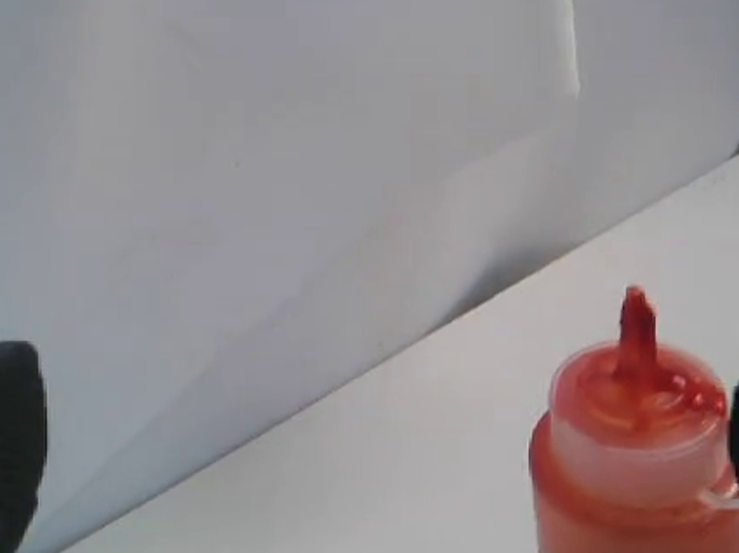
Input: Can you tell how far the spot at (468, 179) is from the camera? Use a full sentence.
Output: Seen from the camera, the spot at (468, 179) lies at a depth of 580 mm.
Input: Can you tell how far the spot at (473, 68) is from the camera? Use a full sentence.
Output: Seen from the camera, the spot at (473, 68) lies at a depth of 500 mm.
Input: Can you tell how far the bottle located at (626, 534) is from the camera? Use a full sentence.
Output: Seen from the camera, the bottle located at (626, 534) lies at a depth of 269 mm.
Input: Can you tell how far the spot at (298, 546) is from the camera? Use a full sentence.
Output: Seen from the camera, the spot at (298, 546) lies at a depth of 466 mm.
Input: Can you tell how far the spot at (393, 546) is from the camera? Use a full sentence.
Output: Seen from the camera, the spot at (393, 546) lies at a depth of 454 mm.
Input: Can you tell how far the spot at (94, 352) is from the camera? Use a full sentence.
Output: Seen from the camera, the spot at (94, 352) lies at a depth of 437 mm.
